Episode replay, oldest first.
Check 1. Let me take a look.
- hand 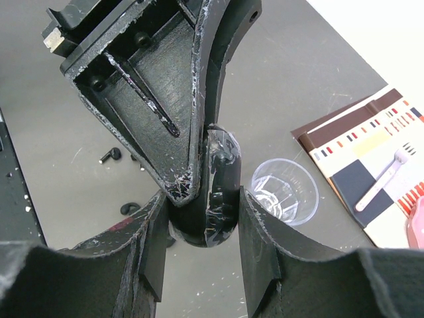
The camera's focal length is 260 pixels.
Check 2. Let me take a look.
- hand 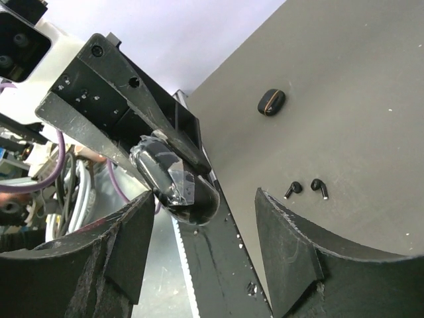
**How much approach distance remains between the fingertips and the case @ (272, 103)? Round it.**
0.31 m

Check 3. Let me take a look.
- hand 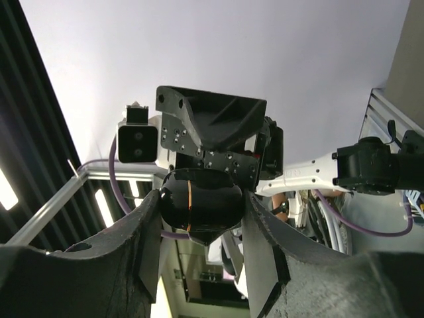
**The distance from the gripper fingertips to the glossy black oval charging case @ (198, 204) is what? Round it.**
0.02 m

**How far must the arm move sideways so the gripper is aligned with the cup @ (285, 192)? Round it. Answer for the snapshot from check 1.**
0.11 m to the right

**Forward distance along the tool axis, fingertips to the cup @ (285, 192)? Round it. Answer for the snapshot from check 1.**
0.12 m

